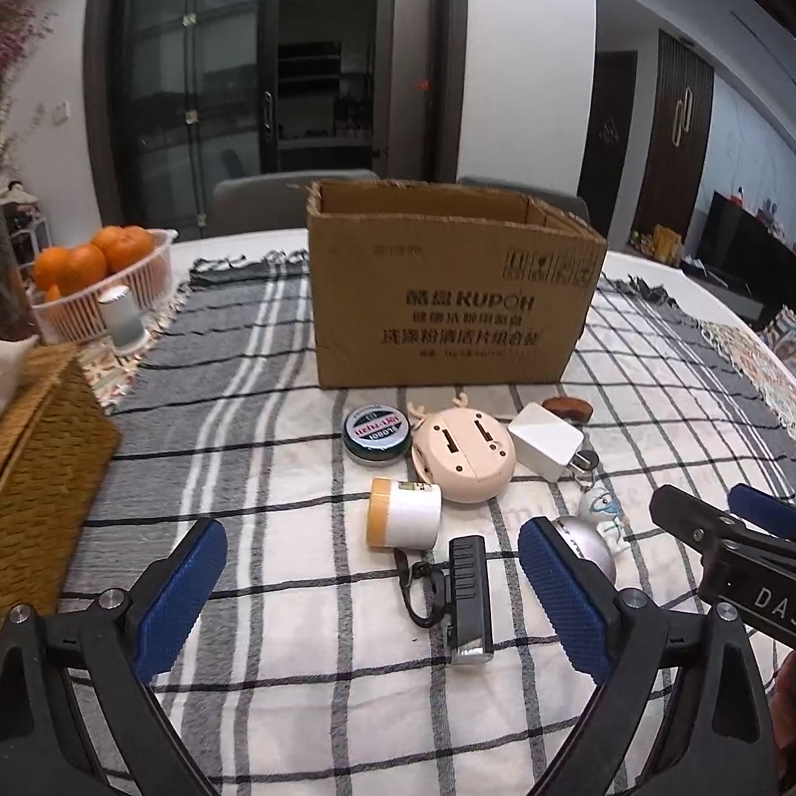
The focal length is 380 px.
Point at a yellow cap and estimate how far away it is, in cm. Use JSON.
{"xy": [379, 514], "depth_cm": 19.9}
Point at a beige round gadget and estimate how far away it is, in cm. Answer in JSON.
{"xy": [466, 457], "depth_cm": 23.1}
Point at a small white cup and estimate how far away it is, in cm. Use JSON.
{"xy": [123, 319], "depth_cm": 34.2}
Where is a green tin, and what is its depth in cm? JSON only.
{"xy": [377, 432], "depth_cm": 26.4}
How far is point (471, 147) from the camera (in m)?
1.202
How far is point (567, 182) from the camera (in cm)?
128.7
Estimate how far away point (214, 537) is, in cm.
9.9
